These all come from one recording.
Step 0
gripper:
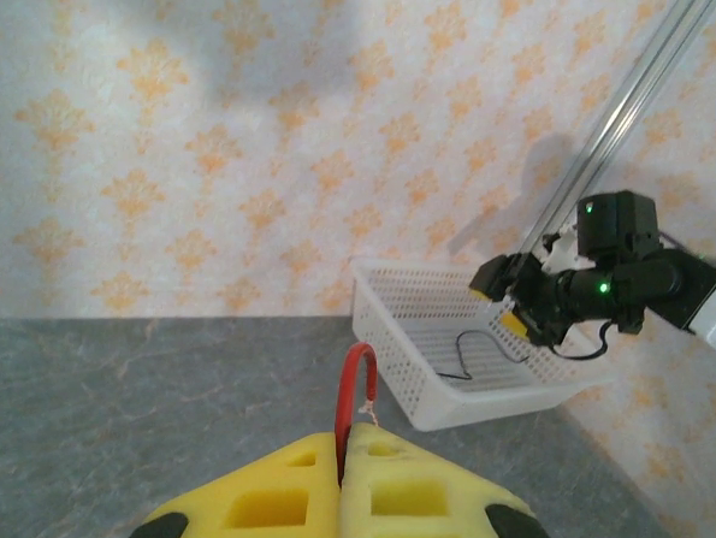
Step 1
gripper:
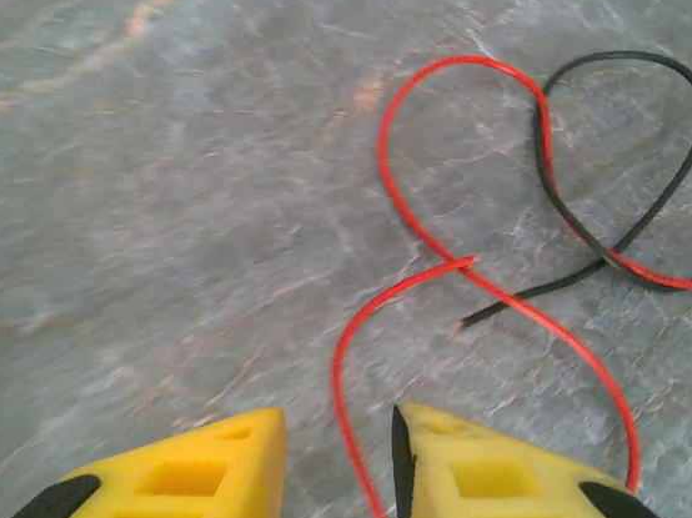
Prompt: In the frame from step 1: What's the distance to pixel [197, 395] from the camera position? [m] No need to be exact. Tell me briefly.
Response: Around 0.17 m.

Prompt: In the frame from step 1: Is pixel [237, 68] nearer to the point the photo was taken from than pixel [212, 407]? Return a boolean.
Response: false

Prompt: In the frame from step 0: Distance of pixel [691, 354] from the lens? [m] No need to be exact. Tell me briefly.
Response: Around 0.64 m.

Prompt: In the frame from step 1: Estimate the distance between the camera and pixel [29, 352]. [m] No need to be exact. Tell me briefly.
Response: 0.17 m or so.

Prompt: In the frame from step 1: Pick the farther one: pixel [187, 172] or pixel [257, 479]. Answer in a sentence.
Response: That's pixel [187, 172].

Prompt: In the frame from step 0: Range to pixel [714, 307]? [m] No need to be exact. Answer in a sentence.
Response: Pixel [714, 307] sits about 0.38 m away.

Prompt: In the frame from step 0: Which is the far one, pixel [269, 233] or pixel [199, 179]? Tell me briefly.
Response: pixel [269, 233]

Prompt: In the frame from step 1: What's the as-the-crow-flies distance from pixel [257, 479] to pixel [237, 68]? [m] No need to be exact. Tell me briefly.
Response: Close to 0.19 m.

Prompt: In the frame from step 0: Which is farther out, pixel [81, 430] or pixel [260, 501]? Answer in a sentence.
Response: Pixel [81, 430] is further away.

